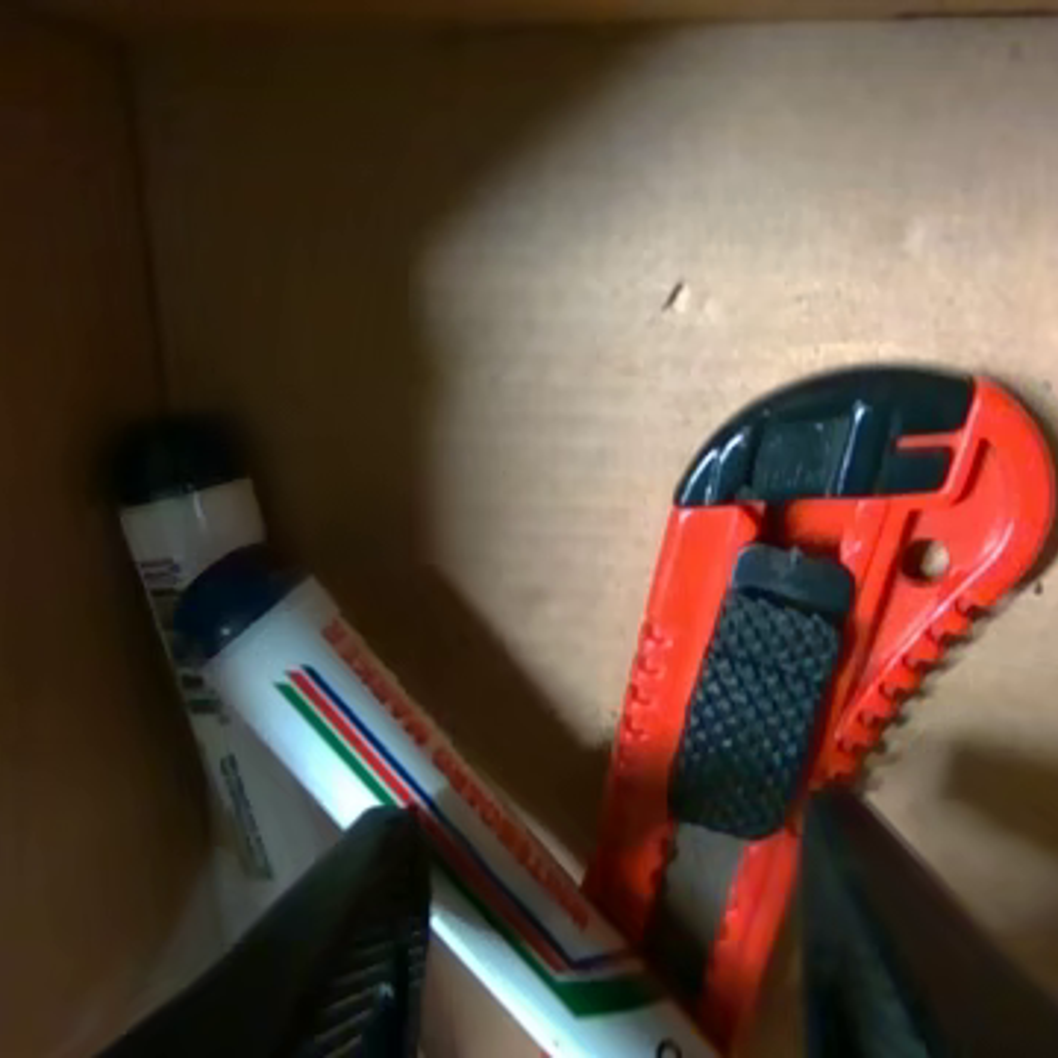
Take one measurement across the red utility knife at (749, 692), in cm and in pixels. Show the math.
Real span ~ 7.8 cm
Edge pixels: (609, 916), (950, 374)
Apparent span = sqrt((950 - 609)**2 + (916 - 374)**2) = 640 px
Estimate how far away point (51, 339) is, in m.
0.11
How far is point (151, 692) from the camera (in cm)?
12.9
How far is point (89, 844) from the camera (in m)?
0.12
